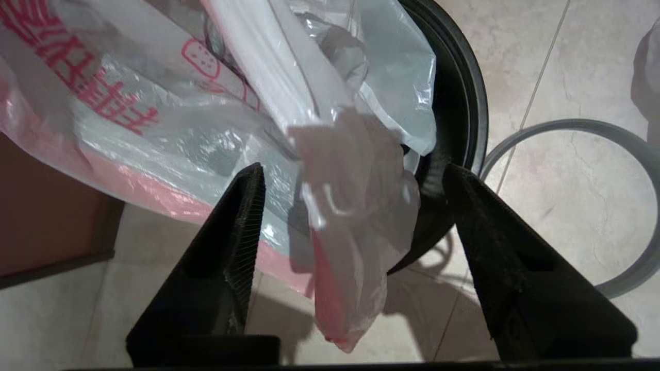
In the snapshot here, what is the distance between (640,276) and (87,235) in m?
0.86

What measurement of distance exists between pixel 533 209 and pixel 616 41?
24.8 cm

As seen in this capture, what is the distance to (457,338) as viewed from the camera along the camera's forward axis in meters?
0.49

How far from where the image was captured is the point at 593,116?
45.1 centimetres

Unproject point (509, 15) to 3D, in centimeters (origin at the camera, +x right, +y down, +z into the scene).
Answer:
(25.8, -24.6, 47.2)

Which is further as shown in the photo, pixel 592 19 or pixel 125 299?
pixel 125 299

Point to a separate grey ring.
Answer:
[608,206]

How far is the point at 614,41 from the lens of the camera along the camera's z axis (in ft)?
1.46

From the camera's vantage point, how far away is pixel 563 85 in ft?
1.50

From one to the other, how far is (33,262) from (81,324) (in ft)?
0.67

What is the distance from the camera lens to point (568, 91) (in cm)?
45.7

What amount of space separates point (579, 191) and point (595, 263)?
100 mm

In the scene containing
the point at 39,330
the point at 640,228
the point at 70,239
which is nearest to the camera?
the point at 640,228

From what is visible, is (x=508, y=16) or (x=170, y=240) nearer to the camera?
(x=508, y=16)

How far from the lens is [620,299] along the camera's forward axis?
44.4cm

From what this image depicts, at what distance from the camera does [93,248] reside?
612mm

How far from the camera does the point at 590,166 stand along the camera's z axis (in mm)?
452

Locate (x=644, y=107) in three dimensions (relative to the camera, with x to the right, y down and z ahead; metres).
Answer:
(0.419, -0.106, 0.437)
